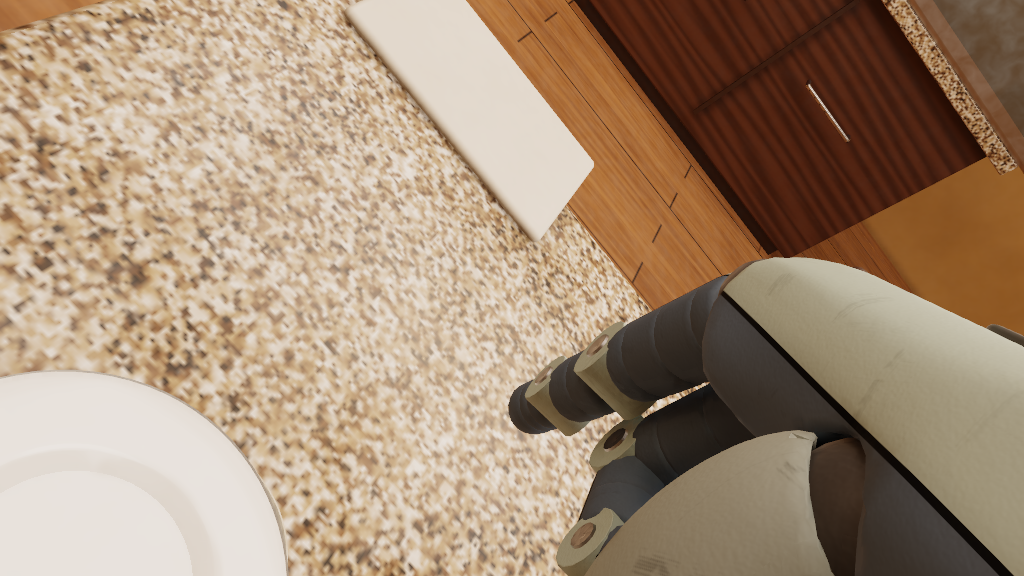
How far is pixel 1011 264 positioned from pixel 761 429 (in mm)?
4940

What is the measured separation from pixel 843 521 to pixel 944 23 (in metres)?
2.952

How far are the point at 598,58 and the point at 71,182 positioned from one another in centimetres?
271.4

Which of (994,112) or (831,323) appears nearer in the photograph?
(831,323)

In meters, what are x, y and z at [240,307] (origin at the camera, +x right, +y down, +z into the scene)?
(-0.165, 0.012, 0.503)

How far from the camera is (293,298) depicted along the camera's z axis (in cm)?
53.4

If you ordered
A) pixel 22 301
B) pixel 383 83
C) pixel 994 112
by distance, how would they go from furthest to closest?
pixel 994 112
pixel 383 83
pixel 22 301

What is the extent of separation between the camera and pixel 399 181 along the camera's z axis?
661 mm

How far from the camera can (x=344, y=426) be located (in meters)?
0.518

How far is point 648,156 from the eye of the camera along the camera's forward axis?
292.9 centimetres

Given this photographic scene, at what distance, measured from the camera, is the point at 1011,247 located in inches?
168.16

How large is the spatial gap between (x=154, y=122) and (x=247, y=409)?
193 millimetres

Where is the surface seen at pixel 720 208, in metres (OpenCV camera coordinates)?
(0.799, -0.305, 3.180)

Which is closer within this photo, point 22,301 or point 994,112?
point 22,301

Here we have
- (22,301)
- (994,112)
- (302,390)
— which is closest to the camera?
(22,301)

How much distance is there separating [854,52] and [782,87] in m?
0.257

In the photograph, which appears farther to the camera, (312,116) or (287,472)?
(312,116)

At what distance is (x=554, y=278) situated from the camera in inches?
29.67

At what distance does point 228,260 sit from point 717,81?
2.770 meters

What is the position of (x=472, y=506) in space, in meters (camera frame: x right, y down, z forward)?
(-0.027, 0.148, 0.562)

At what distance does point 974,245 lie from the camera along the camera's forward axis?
4.334 metres

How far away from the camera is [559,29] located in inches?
113.34

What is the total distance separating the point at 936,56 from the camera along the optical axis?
2.646 m
